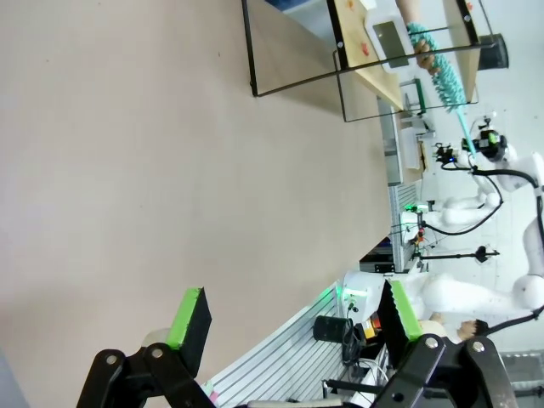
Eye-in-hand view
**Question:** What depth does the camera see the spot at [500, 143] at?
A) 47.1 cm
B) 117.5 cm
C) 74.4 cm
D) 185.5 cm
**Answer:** C

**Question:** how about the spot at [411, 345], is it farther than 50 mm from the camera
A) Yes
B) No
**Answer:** A

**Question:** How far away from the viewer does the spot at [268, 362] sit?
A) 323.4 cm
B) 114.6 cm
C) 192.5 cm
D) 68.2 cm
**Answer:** D

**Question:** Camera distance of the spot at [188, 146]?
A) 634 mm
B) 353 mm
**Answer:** B

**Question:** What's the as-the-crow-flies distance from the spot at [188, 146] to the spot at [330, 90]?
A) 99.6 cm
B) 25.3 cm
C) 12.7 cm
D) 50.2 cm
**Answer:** D

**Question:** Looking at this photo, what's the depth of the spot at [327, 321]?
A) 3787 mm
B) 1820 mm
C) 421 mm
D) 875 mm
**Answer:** D

